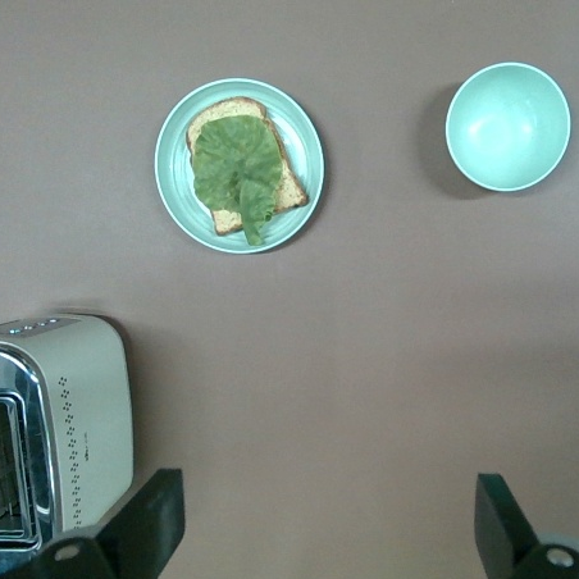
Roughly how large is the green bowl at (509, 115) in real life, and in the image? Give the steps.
Real size ≈ 13.4 cm
Edges: (507, 63), (507, 190)
Apparent size = 190 - 63 = 127 px
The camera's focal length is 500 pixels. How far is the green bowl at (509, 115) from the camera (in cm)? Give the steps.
Depth = focal length · real size / apparent size = 500 · 13.4 / 127 = 52.8 cm
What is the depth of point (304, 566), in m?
0.682
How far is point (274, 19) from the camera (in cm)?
57.7
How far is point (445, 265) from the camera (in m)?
0.614
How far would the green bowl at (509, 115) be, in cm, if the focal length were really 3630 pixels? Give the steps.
Depth = focal length · real size / apparent size = 3630 · 13.4 / 127 = 383.0 cm
